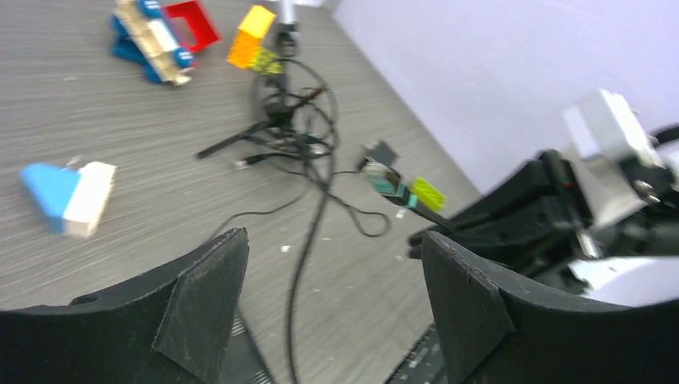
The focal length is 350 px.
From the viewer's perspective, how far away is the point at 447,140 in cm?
81.3

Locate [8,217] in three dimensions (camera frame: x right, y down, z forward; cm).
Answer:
(-28.3, 1.9, 29.3)

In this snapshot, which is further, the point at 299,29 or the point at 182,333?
the point at 299,29

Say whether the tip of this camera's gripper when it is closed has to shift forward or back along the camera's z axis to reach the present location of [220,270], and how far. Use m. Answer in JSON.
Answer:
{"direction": "back", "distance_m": 0.035}

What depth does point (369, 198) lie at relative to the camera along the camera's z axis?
0.556 metres

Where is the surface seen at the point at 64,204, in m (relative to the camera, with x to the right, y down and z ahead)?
(-0.234, 0.008, 0.291)

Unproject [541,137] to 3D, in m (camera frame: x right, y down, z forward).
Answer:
(0.409, -0.116, 0.693)

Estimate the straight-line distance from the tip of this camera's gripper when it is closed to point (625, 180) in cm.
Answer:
15.7

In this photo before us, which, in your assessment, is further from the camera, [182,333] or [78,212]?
[78,212]

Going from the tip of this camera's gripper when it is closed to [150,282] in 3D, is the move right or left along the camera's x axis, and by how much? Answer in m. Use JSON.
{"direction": "left", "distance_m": 0.044}

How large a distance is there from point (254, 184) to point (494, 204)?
0.987 ft

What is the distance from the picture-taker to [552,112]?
2.209 ft

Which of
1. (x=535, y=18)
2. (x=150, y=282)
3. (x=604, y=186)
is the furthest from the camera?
(x=535, y=18)

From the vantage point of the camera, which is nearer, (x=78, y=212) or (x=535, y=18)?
(x=78, y=212)

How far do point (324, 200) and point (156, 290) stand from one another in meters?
0.425

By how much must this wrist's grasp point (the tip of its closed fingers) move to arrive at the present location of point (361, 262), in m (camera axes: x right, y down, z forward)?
(0.033, 0.075, 0.324)

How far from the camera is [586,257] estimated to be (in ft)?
0.683

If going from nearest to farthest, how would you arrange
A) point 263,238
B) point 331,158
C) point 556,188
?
point 556,188 < point 263,238 < point 331,158

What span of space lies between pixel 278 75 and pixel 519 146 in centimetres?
52.3

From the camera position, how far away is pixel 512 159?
74.3cm

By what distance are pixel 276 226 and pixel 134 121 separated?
0.211 m

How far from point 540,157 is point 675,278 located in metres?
0.668

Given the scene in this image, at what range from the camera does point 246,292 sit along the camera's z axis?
365 mm

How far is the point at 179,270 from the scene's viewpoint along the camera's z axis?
9.3cm

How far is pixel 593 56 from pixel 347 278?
1.944 ft

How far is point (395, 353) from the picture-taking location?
420 mm

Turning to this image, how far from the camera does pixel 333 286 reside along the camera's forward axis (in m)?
0.427
